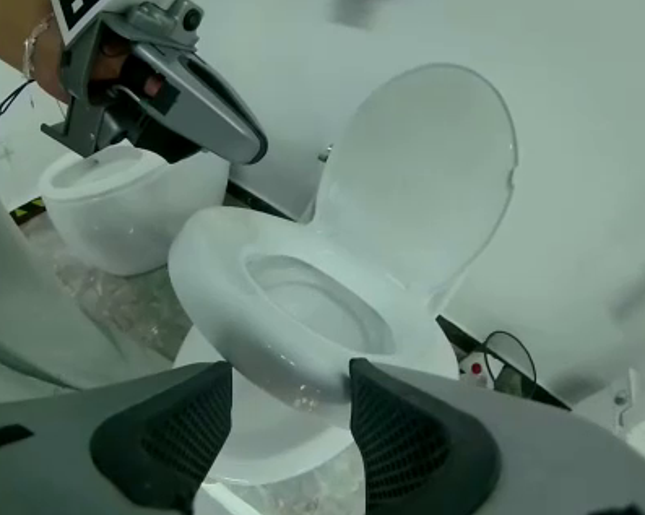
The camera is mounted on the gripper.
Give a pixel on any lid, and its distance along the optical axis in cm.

(419, 177), 43.8cm

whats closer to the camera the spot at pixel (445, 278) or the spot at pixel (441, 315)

The spot at pixel (445, 278) is closer.

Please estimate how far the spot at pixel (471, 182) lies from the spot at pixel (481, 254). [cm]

13.1cm

